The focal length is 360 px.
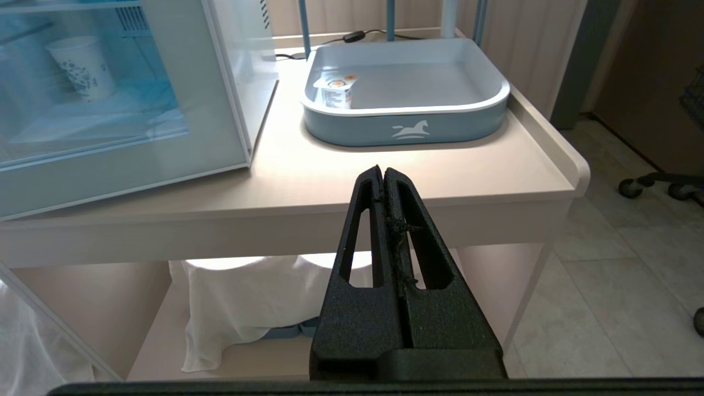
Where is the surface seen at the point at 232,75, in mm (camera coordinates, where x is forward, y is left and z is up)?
(442, 149, 156)

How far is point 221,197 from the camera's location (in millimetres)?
477

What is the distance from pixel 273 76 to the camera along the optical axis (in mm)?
721

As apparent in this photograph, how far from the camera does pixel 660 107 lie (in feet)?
6.002

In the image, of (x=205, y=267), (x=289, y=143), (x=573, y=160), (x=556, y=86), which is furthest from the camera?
(x=556, y=86)

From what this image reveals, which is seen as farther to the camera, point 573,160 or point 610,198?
point 610,198

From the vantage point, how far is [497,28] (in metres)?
0.975

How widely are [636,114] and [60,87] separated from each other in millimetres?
2516

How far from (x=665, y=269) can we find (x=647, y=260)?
0.211ft

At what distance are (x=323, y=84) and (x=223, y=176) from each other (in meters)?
0.223

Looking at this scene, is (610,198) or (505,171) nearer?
(505,171)

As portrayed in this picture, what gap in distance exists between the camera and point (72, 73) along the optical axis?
579 millimetres

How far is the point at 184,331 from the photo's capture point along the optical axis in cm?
87.7

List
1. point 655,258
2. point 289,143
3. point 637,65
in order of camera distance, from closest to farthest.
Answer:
point 289,143 → point 655,258 → point 637,65

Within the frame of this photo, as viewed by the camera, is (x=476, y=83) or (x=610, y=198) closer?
(x=476, y=83)

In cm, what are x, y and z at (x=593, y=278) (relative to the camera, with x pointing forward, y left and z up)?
(141.0, -96.2, -30.9)

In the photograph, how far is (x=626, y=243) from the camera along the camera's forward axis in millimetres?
1524

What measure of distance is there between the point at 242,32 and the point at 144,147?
8.46 inches

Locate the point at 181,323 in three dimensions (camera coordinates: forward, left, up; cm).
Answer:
(89.5, 43.1, -30.9)

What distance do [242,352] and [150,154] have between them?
0.539m

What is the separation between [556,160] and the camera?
0.484 m

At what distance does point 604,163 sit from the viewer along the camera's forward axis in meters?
1.918

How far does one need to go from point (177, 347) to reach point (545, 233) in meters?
0.831
